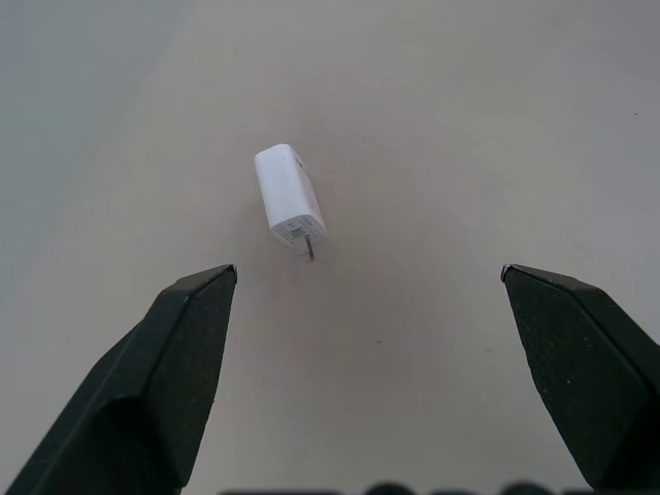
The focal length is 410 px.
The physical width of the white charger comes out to 2.5 cm.
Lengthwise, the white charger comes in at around 5.4 cm.
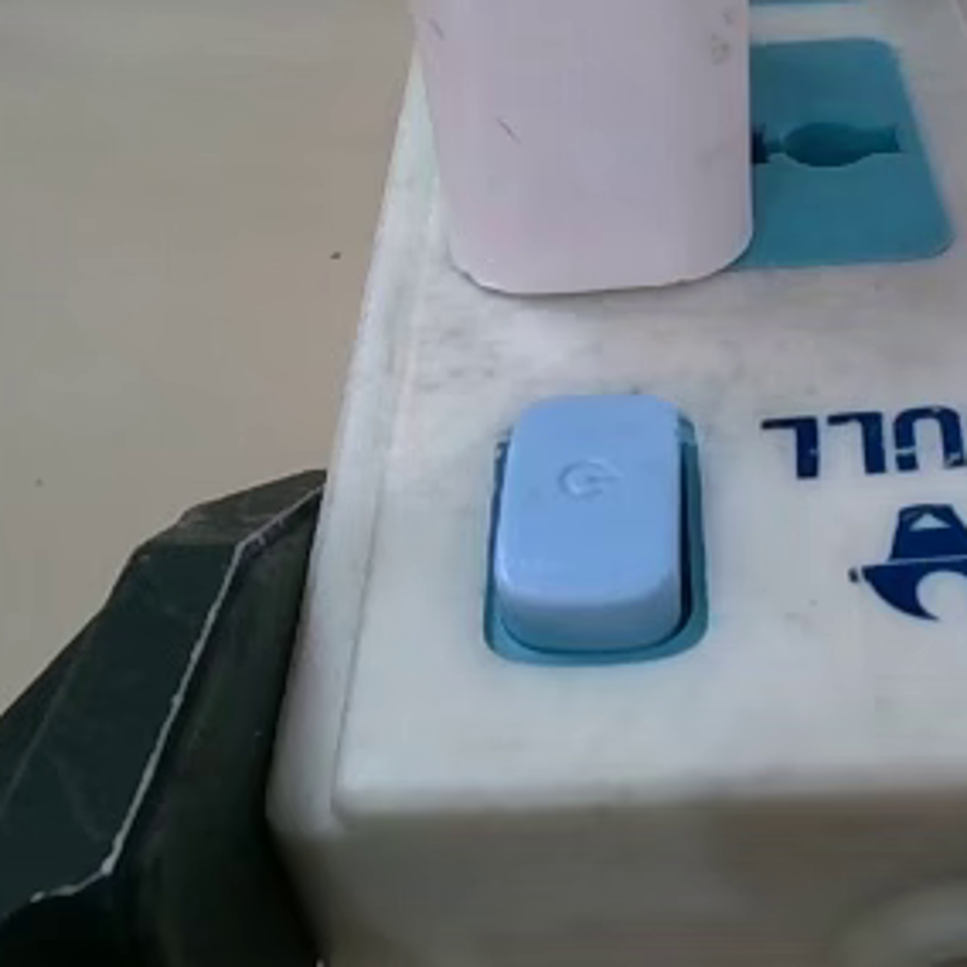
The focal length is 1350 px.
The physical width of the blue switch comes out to 1.1 cm.
